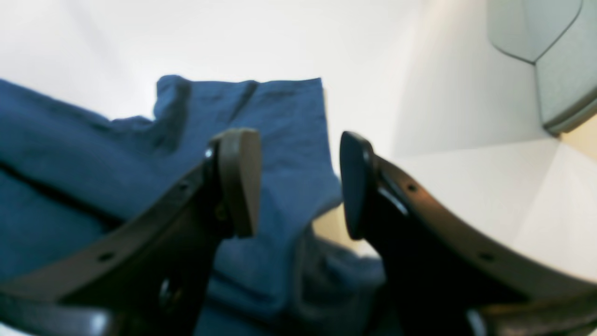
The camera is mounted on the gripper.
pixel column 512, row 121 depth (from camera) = 284 millimeters
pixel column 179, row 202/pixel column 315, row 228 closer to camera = pixel column 179, row 202
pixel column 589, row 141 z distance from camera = 287 millimeters
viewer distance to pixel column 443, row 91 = 289 millimeters
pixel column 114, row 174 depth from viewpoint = 192 millimeters
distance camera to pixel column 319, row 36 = 301 millimeters
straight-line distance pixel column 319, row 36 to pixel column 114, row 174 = 253 millimeters
